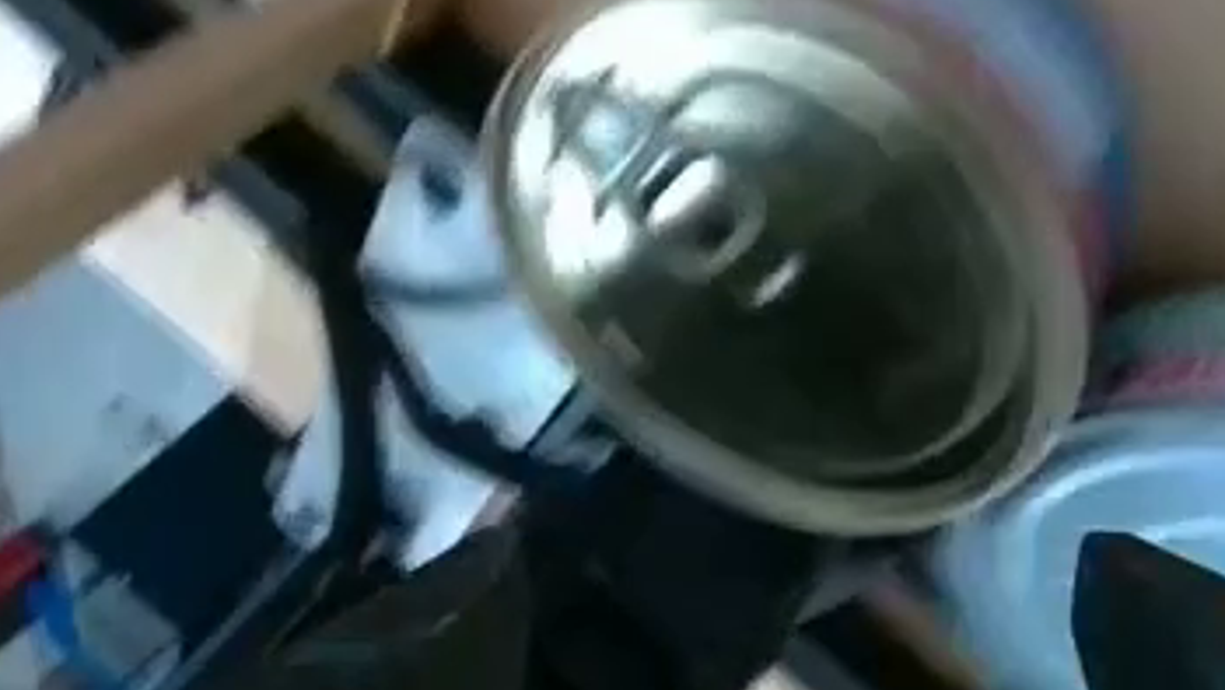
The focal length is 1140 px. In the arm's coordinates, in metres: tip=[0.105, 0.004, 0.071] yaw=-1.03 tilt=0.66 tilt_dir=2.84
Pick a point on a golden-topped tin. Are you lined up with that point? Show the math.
Golden-topped tin: pixel (785, 250)
Spot straight below the gripper: (926, 329)
Offset right in the image ≈ -0.019 m
Offset up in the image ≈ 0.005 m
Image right, in the arm's axes = (cos(yaw), sin(yaw)) = (cos(-1.03), sin(-1.03)) = (0.515, -0.857)
Image up, in the arm's axes = (-sin(yaw), cos(yaw)) = (0.857, 0.515)
Move = offset right × image right + offset up × image up = -0.019 × (0.515, -0.857) + 0.005 × (0.857, 0.515) = (-0.006, 0.019) m
Goal = tip + move = (0.105, 0.004) + (-0.006, 0.019) = (0.099, 0.023) m
Length of the move = √((-0.006)² + 0.019²) = 0.01992 m
Lined up (within 0.02 m)? 0.01992 < 0.02, so yes
